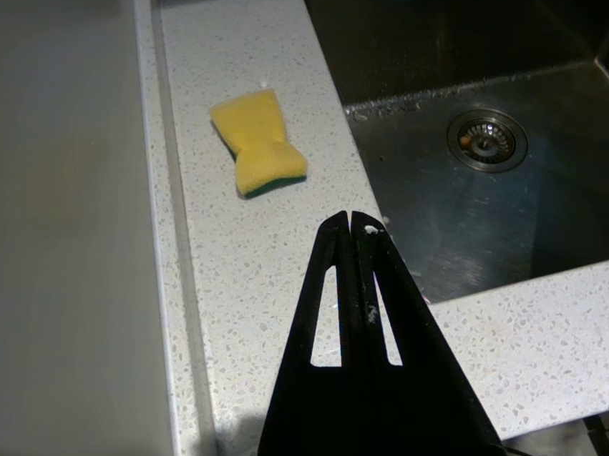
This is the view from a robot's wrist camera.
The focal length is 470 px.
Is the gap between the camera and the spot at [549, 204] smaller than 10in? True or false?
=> false
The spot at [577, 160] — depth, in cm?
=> 65.8cm
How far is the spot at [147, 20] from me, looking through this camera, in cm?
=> 48.1cm
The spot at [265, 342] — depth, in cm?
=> 32.8cm
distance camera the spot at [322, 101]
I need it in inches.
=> 17.3in
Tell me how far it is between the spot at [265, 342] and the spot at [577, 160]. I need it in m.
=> 0.562m
